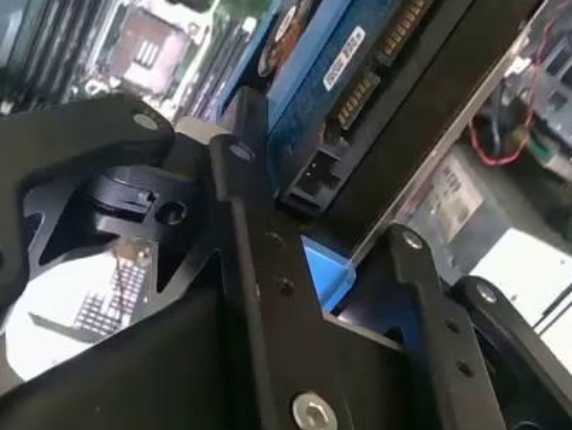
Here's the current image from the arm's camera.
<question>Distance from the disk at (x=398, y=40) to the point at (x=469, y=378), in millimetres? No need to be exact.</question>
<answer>60mm.</answer>
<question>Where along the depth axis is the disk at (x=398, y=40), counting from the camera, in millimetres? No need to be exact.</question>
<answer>103mm.</answer>
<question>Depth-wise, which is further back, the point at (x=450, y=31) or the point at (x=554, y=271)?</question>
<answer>The point at (x=554, y=271).</answer>
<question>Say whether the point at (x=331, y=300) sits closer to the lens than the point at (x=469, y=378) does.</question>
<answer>Nope.</answer>
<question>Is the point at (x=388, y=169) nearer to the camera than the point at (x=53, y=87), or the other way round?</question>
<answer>The point at (x=388, y=169).</answer>
